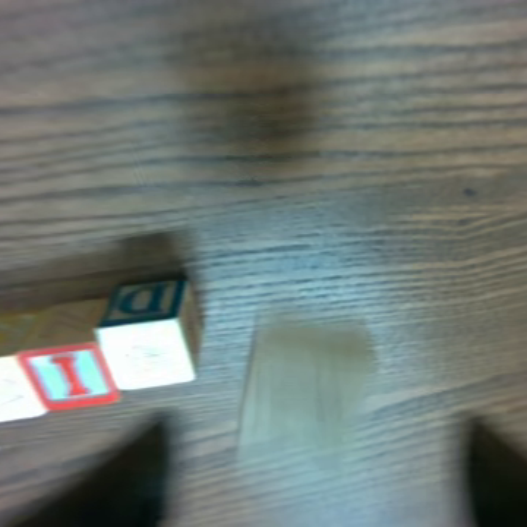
Q1. Looking at the image, is the cube near column 151, row 322 situated on the gripper's left or right? Tell me briefly.
A1. Looks like left.

Q2. If the end effector travels 0.031 m straight along where it's pointed, does it stop short of the cube near column 151, row 322?
A2. yes

